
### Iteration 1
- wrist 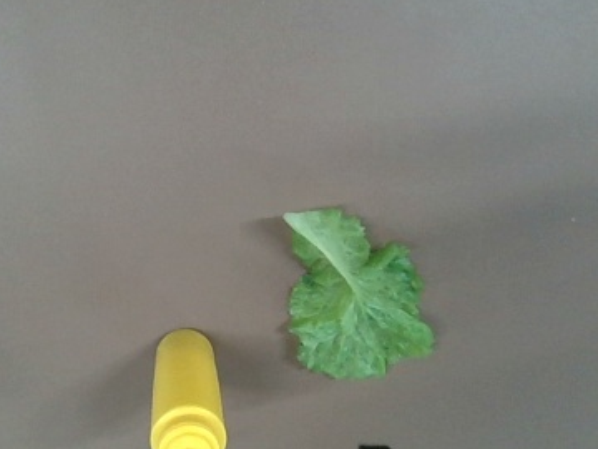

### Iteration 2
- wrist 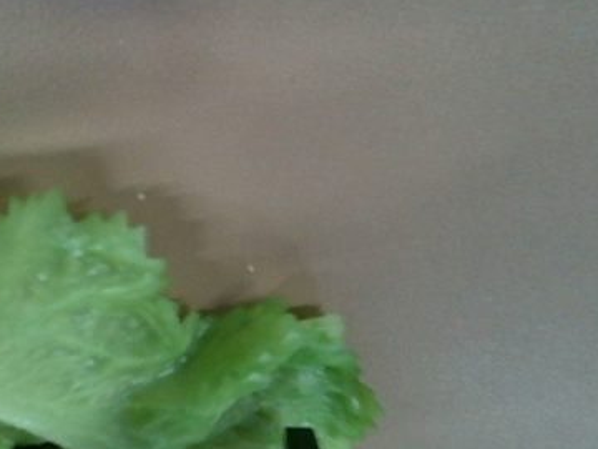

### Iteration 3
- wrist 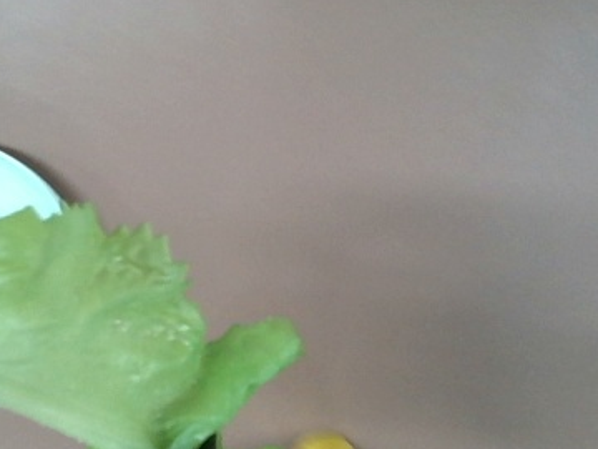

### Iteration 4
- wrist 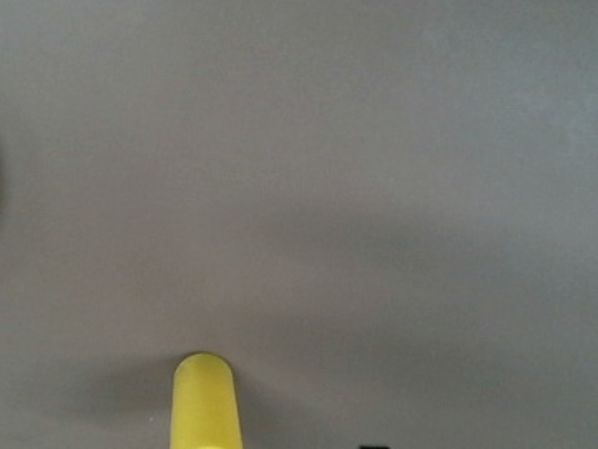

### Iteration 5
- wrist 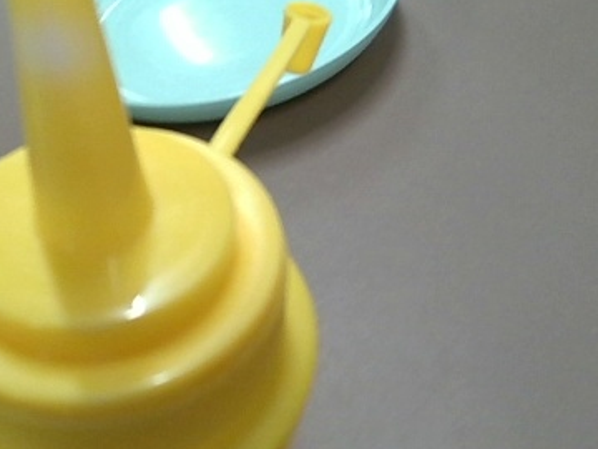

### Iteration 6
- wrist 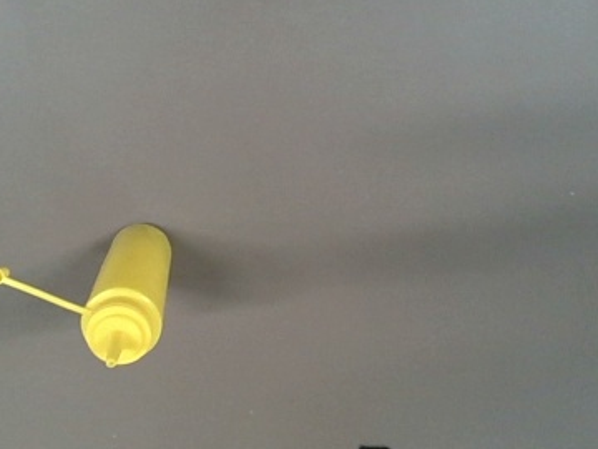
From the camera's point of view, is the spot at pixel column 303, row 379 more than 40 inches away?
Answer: nope
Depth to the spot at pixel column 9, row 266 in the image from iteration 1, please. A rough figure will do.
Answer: Maybe 19 inches.
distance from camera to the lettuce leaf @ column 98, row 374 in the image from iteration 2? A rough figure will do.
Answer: 5 inches from the camera.
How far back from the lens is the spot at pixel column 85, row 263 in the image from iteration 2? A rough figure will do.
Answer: It's 4 inches away.
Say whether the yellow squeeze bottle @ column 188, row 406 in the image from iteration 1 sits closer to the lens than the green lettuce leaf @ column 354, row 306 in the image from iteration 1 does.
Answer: yep
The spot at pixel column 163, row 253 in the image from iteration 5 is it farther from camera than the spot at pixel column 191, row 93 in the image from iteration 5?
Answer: nope
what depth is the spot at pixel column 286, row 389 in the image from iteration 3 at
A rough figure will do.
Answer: 19 inches.
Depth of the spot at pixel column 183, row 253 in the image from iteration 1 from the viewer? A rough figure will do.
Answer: I'd say 20 inches.
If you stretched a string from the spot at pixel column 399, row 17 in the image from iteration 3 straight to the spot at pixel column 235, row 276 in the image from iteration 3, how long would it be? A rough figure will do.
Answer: Somewhere around 8 inches.
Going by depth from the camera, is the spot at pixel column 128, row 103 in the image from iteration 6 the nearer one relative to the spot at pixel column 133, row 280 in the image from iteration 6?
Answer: nope
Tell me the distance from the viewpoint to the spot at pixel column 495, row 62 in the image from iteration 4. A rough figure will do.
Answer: Maybe 19 inches.
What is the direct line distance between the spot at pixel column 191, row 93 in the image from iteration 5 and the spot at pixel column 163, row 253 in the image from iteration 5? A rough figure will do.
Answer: Somewhere around 10 inches.
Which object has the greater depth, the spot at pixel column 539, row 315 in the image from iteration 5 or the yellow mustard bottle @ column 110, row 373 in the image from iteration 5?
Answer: The spot at pixel column 539, row 315 in the image from iteration 5, I'd say.
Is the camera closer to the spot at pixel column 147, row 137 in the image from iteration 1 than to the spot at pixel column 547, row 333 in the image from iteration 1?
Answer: yep
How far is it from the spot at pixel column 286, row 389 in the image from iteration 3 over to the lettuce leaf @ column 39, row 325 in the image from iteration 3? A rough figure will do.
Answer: roughly 15 inches
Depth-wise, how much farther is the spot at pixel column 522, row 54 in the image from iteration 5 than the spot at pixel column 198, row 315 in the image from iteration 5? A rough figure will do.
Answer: Estimated 10 inches.
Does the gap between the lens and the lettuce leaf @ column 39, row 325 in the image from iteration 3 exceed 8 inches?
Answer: nope
